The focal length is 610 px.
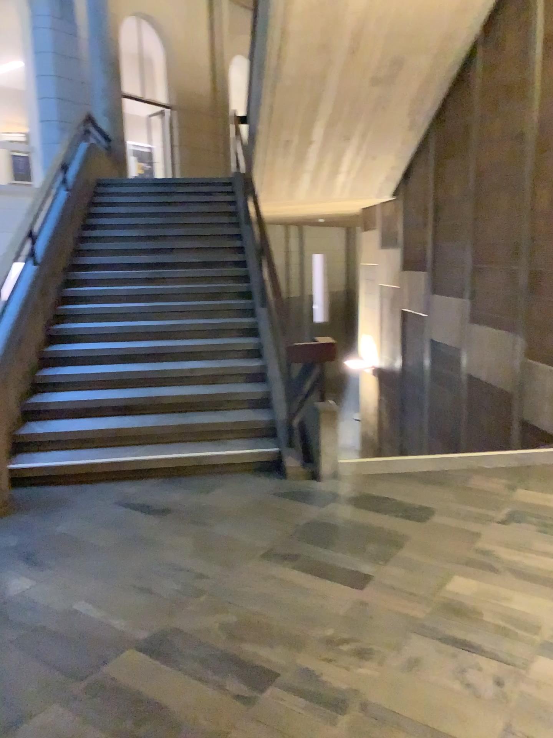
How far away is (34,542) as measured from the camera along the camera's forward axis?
335 cm

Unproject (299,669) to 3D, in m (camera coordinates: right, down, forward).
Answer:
(0.09, 1.14, 2.28)

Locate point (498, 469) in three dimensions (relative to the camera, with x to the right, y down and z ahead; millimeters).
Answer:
(1552, 758, 4266)

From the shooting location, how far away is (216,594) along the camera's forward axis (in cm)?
280

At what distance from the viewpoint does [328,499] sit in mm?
3857

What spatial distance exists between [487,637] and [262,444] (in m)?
2.38

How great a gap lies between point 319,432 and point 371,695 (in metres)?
2.15

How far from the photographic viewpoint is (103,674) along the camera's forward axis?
7.45ft

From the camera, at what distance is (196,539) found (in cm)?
334

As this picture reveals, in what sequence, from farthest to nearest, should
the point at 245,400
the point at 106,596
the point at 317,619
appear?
the point at 245,400, the point at 106,596, the point at 317,619

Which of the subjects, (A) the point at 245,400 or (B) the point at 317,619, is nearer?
(B) the point at 317,619

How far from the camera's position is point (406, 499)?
3.80m

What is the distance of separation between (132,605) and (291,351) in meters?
1.99

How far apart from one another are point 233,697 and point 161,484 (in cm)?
213

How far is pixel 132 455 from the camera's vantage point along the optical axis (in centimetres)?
436

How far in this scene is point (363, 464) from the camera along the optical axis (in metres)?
4.49

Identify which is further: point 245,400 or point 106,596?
point 245,400

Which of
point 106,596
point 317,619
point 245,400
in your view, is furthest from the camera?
point 245,400

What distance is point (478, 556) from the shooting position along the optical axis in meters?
3.06

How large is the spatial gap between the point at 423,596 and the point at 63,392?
130 inches

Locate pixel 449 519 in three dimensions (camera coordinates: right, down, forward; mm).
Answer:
(993, 901, 3498)

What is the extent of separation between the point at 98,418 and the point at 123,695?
2.76m
